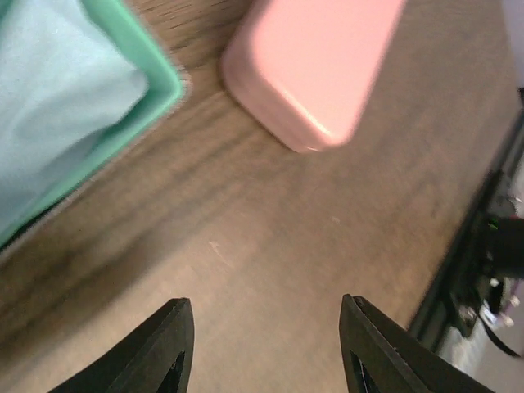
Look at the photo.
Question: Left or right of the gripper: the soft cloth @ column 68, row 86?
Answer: Left.

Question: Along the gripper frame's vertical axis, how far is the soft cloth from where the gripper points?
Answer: Up 2.4 inches.

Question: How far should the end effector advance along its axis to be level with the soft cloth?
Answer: 1.6 inches.

